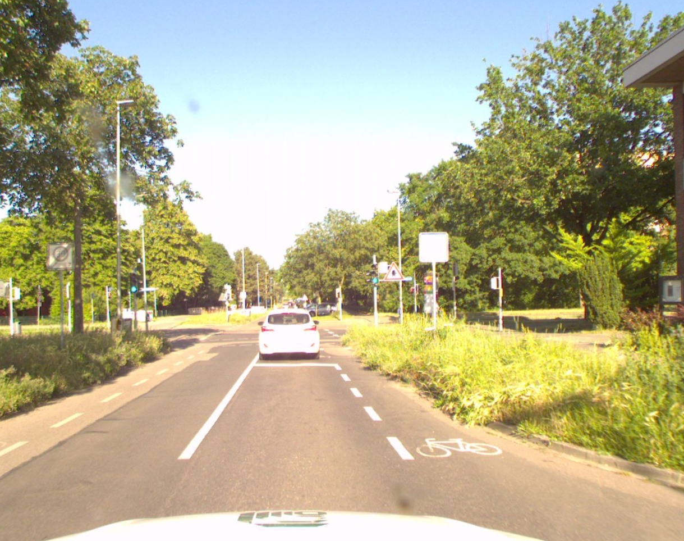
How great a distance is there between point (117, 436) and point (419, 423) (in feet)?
12.8

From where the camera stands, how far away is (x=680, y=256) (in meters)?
22.0

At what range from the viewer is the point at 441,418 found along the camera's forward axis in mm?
7598

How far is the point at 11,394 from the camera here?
314 inches

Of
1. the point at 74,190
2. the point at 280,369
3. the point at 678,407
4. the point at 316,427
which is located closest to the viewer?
the point at 678,407

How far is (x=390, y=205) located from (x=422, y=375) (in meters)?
59.2

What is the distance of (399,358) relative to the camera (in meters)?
12.0

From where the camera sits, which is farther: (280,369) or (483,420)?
(280,369)

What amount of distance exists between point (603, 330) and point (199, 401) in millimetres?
18593

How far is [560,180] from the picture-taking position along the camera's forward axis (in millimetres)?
26072

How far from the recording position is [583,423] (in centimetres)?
587

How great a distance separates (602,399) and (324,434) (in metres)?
2.99

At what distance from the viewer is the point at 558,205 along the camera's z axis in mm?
29474

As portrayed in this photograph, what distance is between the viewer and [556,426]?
6197mm

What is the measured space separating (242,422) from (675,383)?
16.1 feet

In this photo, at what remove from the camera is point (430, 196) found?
64.3 meters

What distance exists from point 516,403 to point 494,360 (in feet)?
10.3

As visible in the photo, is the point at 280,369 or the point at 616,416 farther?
the point at 280,369

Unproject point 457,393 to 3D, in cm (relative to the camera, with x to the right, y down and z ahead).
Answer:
(153, 169, 766)

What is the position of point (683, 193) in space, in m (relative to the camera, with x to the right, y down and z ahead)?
(12.94, -2.84, 23.16)

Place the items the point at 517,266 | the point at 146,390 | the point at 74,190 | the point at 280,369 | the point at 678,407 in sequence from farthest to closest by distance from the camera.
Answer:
1. the point at 517,266
2. the point at 74,190
3. the point at 280,369
4. the point at 146,390
5. the point at 678,407

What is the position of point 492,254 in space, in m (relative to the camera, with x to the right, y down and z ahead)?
(14.36, -1.43, 56.17)

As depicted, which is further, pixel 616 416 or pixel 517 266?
pixel 517 266
